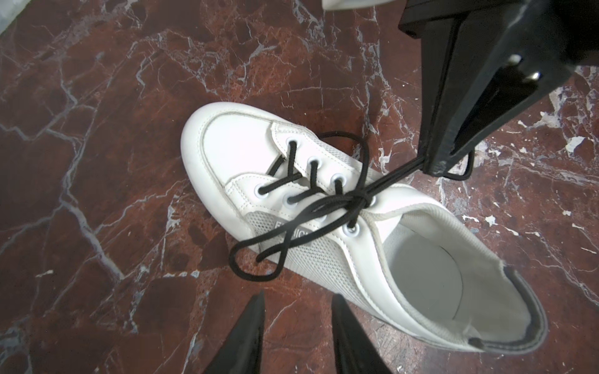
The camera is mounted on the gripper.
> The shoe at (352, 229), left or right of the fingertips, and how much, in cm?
3.2 to the right
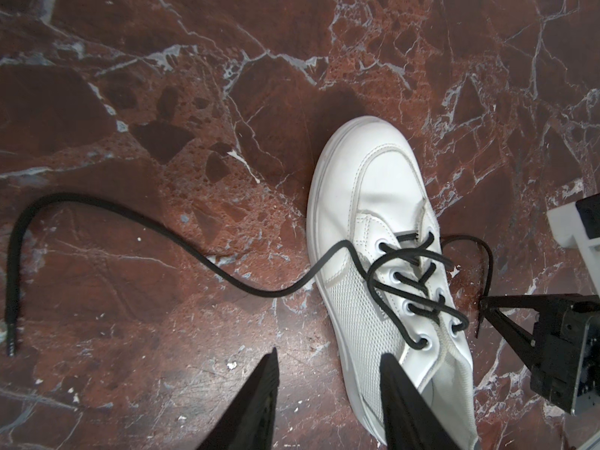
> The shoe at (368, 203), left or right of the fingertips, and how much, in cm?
2.7 to the right
